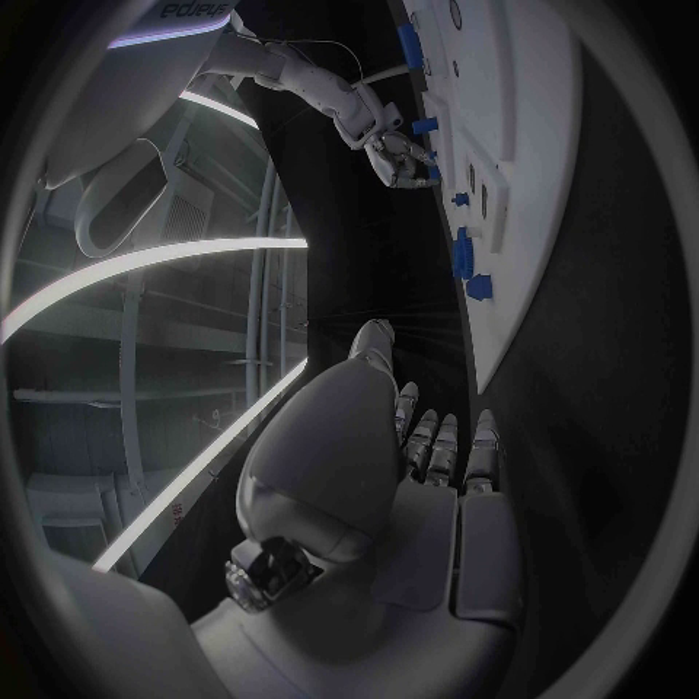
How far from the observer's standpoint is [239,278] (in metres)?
2.23

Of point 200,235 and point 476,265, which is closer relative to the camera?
point 476,265

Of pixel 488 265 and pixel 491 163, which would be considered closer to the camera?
pixel 491 163

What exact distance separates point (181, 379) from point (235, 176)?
227.3 centimetres

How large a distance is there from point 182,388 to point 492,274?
8.141 ft

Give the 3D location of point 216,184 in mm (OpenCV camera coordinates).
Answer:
(-1785, -1756, 1892)

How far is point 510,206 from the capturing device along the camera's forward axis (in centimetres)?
8.5

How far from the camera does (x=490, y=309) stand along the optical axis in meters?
0.16

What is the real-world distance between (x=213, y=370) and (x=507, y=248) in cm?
254.4

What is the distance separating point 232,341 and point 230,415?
0.74 metres

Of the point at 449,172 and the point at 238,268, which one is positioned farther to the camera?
the point at 238,268

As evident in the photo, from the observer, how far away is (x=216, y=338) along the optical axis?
187.5 centimetres

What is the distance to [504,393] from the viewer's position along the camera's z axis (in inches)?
5.60

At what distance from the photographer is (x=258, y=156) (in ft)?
7.95

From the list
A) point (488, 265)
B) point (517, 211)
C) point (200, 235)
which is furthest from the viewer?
point (200, 235)

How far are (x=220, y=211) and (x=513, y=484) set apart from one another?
3029mm

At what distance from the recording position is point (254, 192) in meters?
2.43

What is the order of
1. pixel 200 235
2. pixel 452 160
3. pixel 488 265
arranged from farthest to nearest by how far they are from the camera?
pixel 200 235 > pixel 452 160 > pixel 488 265

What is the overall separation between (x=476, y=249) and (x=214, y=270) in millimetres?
2576

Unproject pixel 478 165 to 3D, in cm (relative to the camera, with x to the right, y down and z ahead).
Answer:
(9.2, -10.9, 10.4)

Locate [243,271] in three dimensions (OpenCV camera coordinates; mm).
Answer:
(-1409, -831, 2285)

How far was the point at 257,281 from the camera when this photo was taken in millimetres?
2212

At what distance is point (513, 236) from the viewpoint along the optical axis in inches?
3.57
